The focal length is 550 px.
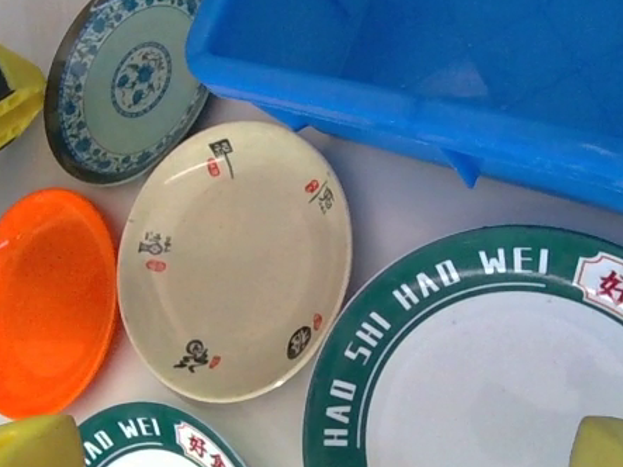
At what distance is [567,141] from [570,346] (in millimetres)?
105

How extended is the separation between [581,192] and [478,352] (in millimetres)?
79

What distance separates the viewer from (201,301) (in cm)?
31.2

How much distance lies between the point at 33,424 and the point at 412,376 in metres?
0.187

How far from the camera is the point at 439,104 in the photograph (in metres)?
0.169

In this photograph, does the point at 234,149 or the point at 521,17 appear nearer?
the point at 521,17

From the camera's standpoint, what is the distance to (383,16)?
0.292 meters

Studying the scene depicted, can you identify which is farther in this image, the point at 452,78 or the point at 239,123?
the point at 239,123

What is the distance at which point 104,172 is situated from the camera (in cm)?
36.2

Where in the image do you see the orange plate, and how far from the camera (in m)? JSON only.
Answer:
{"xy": [35, 304], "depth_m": 0.373}

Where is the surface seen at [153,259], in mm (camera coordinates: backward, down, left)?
(-330, 16, 94)

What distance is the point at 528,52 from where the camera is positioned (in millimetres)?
252

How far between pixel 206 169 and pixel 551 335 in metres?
0.205

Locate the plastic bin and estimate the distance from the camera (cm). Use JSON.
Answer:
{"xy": [549, 37], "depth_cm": 24.9}

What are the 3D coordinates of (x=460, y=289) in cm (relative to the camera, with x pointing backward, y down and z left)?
(-24.1, 2.4, -6.5)

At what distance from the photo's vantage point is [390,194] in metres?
0.274

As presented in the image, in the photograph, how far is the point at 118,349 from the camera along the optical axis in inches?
13.19

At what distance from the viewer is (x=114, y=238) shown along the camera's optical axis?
355 millimetres

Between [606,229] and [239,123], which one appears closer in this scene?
[606,229]

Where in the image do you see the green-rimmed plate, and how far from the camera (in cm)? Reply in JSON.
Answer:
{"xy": [532, 415], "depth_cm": 22.1}
